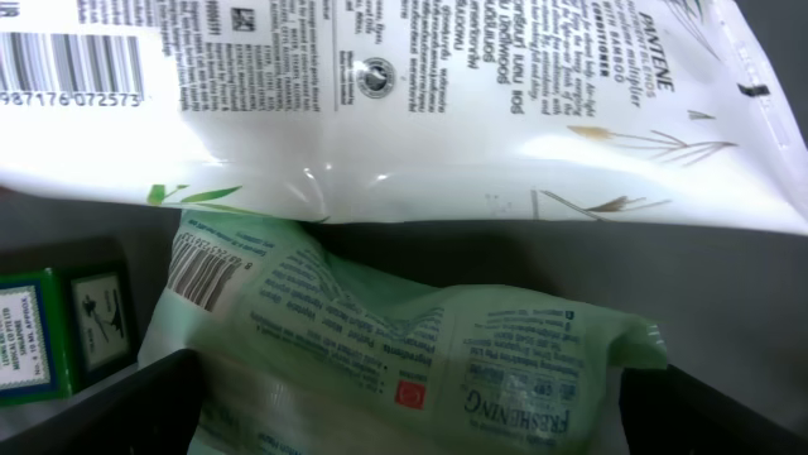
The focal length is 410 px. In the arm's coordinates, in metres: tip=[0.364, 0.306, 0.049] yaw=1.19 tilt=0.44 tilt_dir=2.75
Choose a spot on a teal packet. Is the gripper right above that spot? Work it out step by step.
Teal packet: pixel (362, 362)
Spot straight below the gripper: (401, 373)
Offset right in the picture ≈ -0.008 m
Offset up in the picture ≈ 0.006 m
Picture right, in the arm's axes = (cos(yaw), sin(yaw)) = (cos(1.19), sin(1.19)) = (0.372, 0.928)
Picture up, in the arm's axes = (-sin(yaw), cos(yaw)) = (-0.928, 0.372)
Move = offset right × picture right + offset up × picture up = -0.008 × (0.372, 0.928) + 0.006 × (-0.928, 0.372) = (-0.009, -0.005) m
Target = tip + move = (0.364, 0.306) + (-0.009, -0.005) = (0.355, 0.301) m
Length of the move = √((-0.009)² + (-0.005)²) = 0.010 m
Lined up (within 0.02 m)? 0.010 < 0.02, so yes
